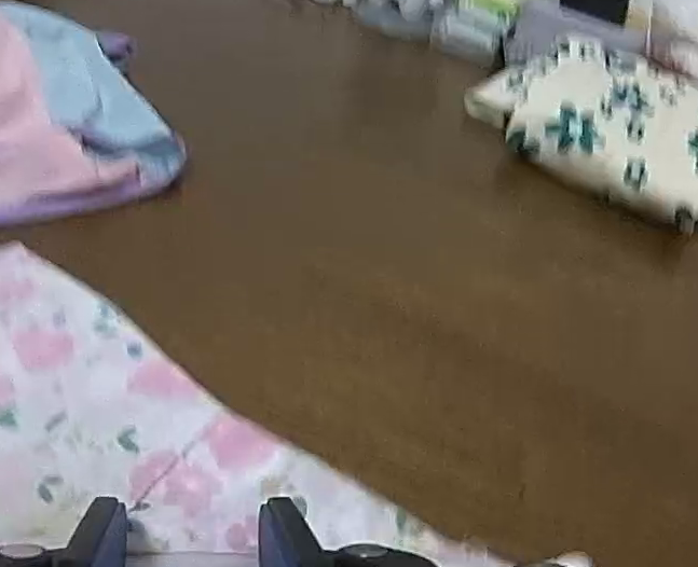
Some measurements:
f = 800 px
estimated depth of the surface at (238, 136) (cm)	42.1
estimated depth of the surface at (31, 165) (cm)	33.2
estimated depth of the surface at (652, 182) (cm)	42.5
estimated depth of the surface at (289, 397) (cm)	26.1
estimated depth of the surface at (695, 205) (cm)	41.6
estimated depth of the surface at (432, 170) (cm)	43.5
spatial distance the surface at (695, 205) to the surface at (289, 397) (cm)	27.5
